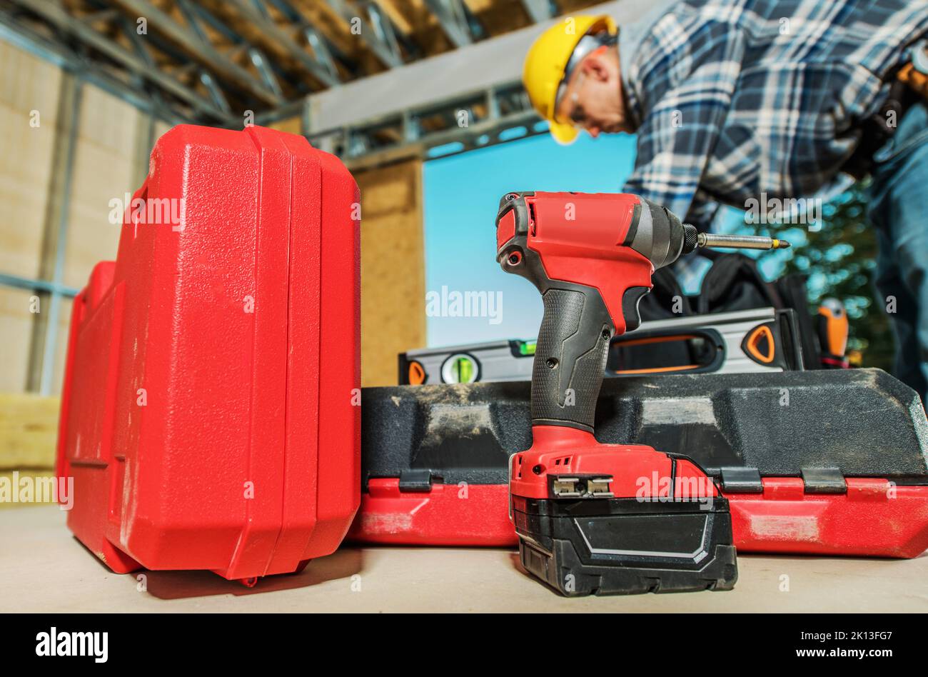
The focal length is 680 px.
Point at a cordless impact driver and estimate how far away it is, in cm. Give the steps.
Position in the image: (566, 463)
Edge pixels: (577, 195), (627, 593)
Size in the image = sqrt((627 - 577)^2 + (593 - 195)^2) = 401 px
Real size: about 22.4 cm
Depth = focal length * real size / size in the image = 680 * 22.4 / 401 = 38.0 cm
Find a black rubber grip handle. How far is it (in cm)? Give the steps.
Position in the image: (569, 358)
Edge pixels: (560, 424), (578, 285)
Size in the image = sqrt((578 - 560)^2 + (424 - 285)^2) = 140 px
Real size: about 8.0 cm
Depth = focal length * real size / size in the image = 680 * 8.0 / 140 = 38.9 cm
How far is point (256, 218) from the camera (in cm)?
35.3
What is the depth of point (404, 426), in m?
0.47
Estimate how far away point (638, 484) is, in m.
0.36
